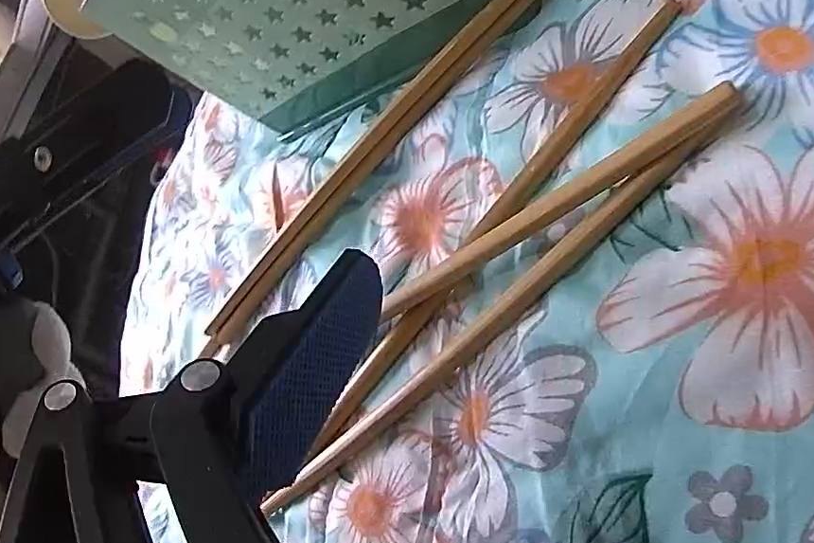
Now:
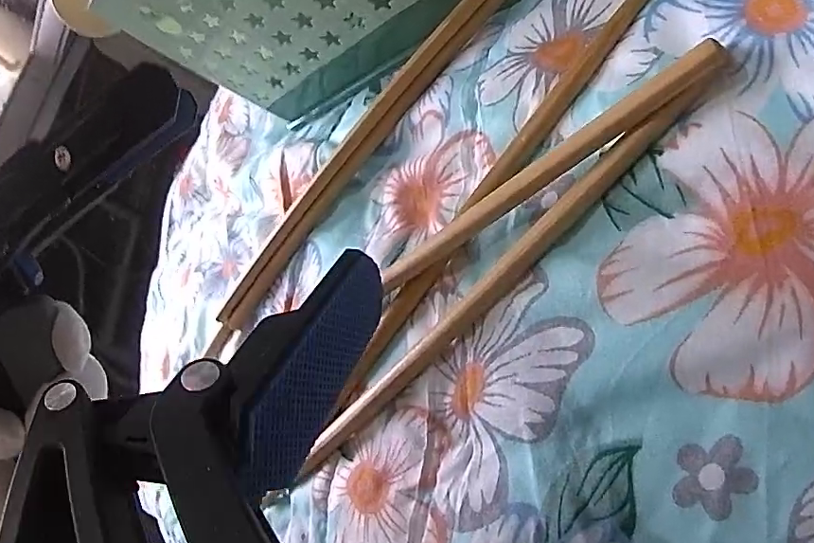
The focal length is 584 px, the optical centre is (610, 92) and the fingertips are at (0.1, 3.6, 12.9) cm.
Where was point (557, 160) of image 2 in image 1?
[569, 196]
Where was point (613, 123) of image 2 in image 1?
[627, 162]
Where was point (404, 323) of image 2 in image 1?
[406, 348]
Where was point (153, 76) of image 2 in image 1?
[138, 74]
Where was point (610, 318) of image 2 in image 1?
[609, 346]
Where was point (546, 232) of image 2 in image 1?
[554, 265]
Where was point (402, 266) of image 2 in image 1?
[404, 293]
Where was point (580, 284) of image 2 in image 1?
[581, 313]
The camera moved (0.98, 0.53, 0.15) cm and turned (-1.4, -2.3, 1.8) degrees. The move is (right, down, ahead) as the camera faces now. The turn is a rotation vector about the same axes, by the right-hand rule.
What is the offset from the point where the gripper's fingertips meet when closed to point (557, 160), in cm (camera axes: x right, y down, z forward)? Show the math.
Match in image 1: (569, 196)
Lens distortion: small
Without the rotation = (569, 196) rotated by (1.4, 2.3, -1.8) degrees = (596, 182)
Shift in x = 596 - 557 = 39 px
Pixels from centre = 596 - 610 = -14 px
Depth = (focal length * move right - pixels from centre * move ahead) / shift = (584 * 0.98 - (-14) * 0.15) / 39 = (572.32 - (-2.1)) / 39 = 574.42 / 39 = 14.7 cm
Right of the camera = (x - centre x) * depth / focal length = (557 - 610) * 14.7 / 584 = -1.3 cm
Down from the camera = (y - centre y) * depth / focal length = (160 - 92) * 14.7 / 584 = 1.7 cm
From the fingertips = (right, down, depth) - fingertips = (-1.3, 1.7, 14.7) - (0.1, 3.6, 12.9) = (-1.4, -1.9, 1.8) cm
If I closed now, would that point be between the fingertips? no
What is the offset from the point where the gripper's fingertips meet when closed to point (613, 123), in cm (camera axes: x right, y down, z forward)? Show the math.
Match in image 1: (627, 162)
Lens distortion: small
Without the rotation = (627, 162) rotated by (1.4, 2.3, -1.8) degrees = (652, 147)
Shift in x = 652 - 613 = 39 px
Pixels from centre = 652 - 610 = 42 px
Depth = (focal length * move right - pixels from centre * move ahead) / shift = (584 * 0.98 - 42 * 0.15) / 39 = (572.32 - 6.3) / 39 = 566.02 / 39 = 14.5 cm
Right of the camera = (x - centre x) * depth / focal length = (613 - 610) * 14.5 / 584 = 0.1 cm
Down from the camera = (y - centre y) * depth / focal length = (123 - 92) * 14.5 / 584 = 0.8 cm
From the fingertips = (right, down, depth) - fingertips = (0.1, 0.8, 14.5) - (0.1, 3.6, 12.9) = (0.0, -2.8, 1.6) cm
If I closed now, would that point be between the fingertips? no
